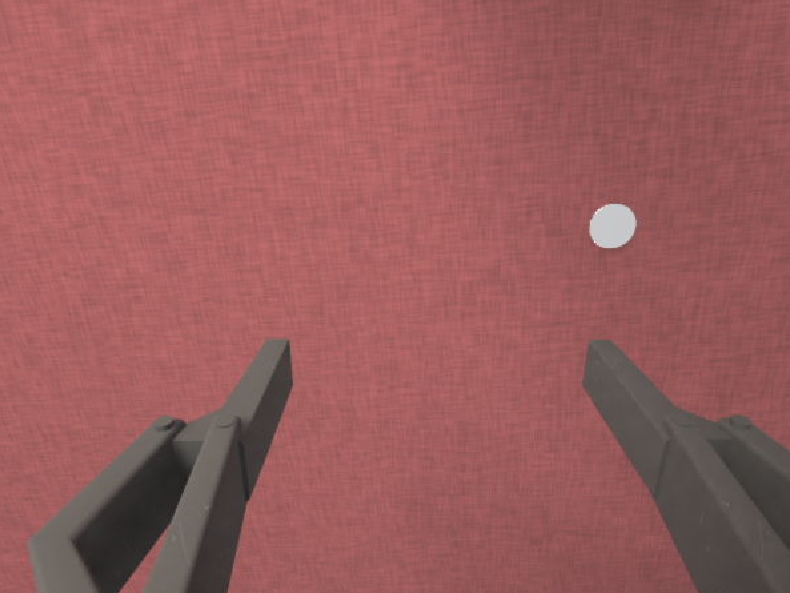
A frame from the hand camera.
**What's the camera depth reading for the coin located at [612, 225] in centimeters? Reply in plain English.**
From where the picture was taken, the coin located at [612, 225] is about 25.2 cm away.

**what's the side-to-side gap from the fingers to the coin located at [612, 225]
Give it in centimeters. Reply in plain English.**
Compared with the fingertips, the coin located at [612, 225] sits off to the side by 9.3 cm right.

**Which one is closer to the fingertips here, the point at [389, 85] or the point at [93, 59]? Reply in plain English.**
The hand is nearer to either the point at [389, 85] or the point at [93, 59], and that one is the point at [389, 85].

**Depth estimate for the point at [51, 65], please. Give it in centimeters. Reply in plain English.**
The depth of the point at [51, 65] is 23.5 cm.

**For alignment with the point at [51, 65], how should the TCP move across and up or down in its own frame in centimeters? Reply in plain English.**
The end effector points straight at the point at [51, 65] after shifting 17.6 cm left and 10.2 cm up.

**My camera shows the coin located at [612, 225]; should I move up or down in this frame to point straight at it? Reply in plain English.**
For the fingers to point right at the coin located at [612, 225], the wrist-cam view says move up.

